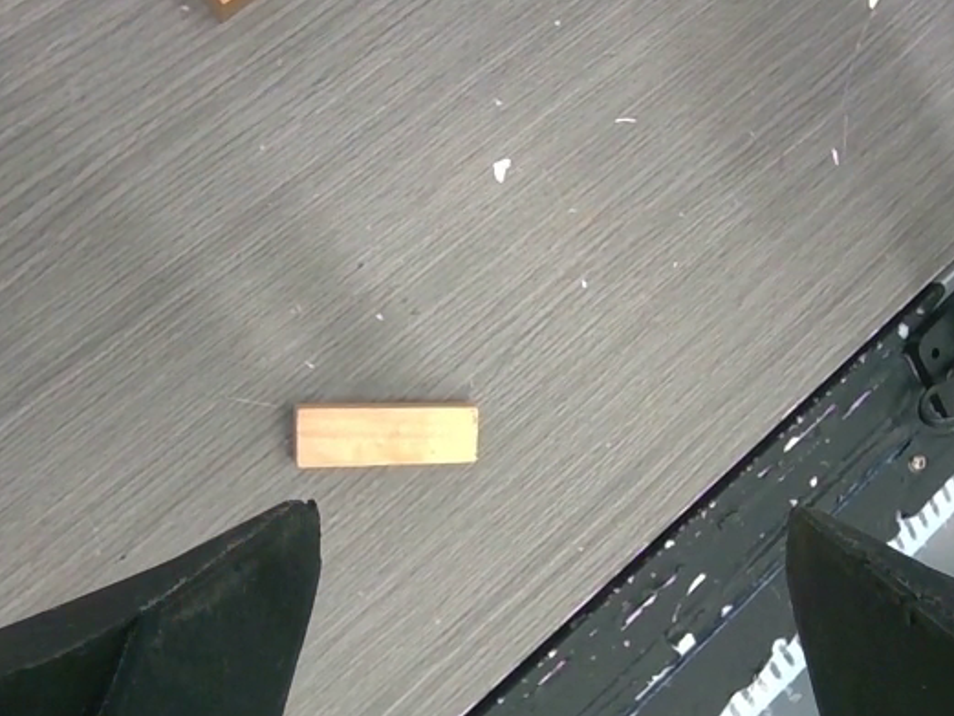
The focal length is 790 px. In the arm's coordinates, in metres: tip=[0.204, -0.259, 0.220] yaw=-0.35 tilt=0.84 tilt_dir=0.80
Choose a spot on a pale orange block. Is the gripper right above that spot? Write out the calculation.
Pale orange block: at (345, 434)
Spot straight below the gripper: (364, 413)
Gap right in the picture ≈ -0.008 m
Gap up in the picture ≈ -0.008 m
Picture right, in the arm's axes = (cos(yaw), sin(yaw)) = (cos(-0.35), sin(-0.35)) = (0.939, -0.343)
Picture up, in the arm's axes = (-sin(yaw), cos(yaw)) = (0.343, 0.939)
Move = gap right * picture right + gap up * picture up = -0.008 * (0.939, -0.343) + (-0.008) * (0.343, 0.939) = (-0.010, -0.005) m
New position = tip + move = (0.204, -0.259) + (-0.010, -0.005) = (0.194, -0.264) m
Length of the move = sqrt((-0.010)^2 + (-0.005)^2) = 0.011 m
Lined up (within 0.02 m)? 0.011 < 0.02, so yes
